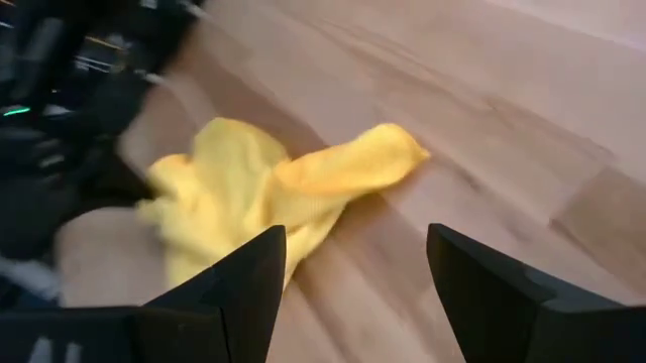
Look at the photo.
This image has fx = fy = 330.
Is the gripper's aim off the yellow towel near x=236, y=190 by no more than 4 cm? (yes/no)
no
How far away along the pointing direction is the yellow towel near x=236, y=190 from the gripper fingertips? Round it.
0.16 m
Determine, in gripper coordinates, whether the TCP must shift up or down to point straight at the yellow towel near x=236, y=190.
down
